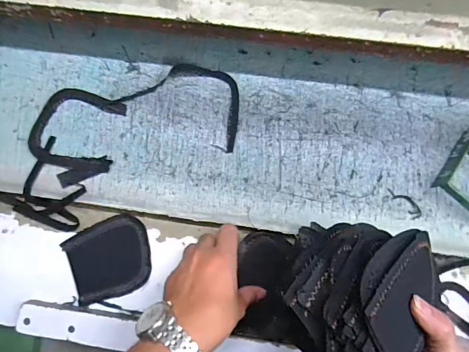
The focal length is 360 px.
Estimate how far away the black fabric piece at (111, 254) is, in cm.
46.1
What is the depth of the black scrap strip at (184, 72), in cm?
45.3
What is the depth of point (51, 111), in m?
0.449
